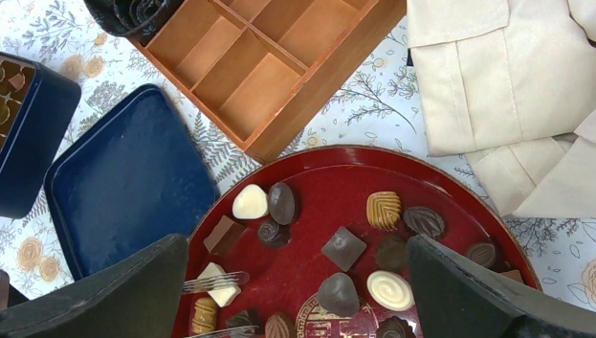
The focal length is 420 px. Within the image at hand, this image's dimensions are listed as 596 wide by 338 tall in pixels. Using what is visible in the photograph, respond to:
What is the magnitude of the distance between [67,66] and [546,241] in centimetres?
56.9

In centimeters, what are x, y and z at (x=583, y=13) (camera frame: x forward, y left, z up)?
(27.9, -19.0, 10.3)

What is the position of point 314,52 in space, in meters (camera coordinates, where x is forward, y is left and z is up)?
(0.408, -0.016, 0.112)

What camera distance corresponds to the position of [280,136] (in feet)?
1.229

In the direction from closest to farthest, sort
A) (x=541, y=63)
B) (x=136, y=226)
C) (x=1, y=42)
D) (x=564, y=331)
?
1. (x=564, y=331)
2. (x=541, y=63)
3. (x=136, y=226)
4. (x=1, y=42)

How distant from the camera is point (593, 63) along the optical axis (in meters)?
0.279

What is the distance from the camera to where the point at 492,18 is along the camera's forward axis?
1.007ft

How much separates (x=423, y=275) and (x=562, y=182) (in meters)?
0.177

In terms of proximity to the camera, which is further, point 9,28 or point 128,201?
point 9,28

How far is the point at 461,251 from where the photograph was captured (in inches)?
12.04

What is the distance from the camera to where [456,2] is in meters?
0.320

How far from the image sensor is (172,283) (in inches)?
5.13

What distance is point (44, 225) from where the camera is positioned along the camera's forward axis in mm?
480

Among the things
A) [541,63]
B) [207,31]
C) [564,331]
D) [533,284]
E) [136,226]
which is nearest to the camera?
[564,331]

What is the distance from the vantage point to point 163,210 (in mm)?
421

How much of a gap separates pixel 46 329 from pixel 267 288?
299mm

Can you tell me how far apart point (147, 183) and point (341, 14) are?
261 millimetres

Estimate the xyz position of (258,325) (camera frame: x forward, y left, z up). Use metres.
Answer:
(0.345, 0.033, -0.133)

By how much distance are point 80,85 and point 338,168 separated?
361 millimetres

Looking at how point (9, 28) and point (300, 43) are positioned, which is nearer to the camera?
point (300, 43)

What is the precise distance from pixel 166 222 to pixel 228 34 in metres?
0.209

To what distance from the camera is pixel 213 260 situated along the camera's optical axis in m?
0.379

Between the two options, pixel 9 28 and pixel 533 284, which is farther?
pixel 9 28
